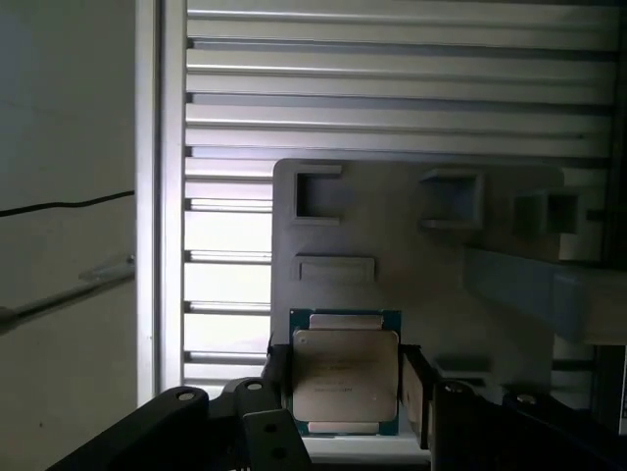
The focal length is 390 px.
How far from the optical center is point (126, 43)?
1.090 m

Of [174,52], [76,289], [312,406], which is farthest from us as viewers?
[76,289]

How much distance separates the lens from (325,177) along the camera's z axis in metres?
0.273

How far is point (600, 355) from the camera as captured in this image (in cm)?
29.4

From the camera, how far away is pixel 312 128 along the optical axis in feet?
0.953

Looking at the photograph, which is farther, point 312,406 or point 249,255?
point 249,255

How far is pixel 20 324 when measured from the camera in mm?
1140

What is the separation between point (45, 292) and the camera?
1.135 metres

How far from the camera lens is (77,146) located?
111.1cm

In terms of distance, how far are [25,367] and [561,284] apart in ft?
4.705

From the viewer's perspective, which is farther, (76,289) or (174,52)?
(76,289)

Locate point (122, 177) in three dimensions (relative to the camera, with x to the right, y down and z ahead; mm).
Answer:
(-555, -183, 1116)

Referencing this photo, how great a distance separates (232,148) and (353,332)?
0.620 ft

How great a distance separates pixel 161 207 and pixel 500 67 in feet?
0.908

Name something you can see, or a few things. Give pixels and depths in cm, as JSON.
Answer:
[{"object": "cpu", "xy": [345, 372], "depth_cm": 15.4}, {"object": "fixture tray", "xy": [411, 274], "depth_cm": 29.1}]

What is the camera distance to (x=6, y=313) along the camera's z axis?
1.132 metres

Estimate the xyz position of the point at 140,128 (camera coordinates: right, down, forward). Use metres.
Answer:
(-0.131, -0.084, 0.289)

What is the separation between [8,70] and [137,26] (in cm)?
115.3
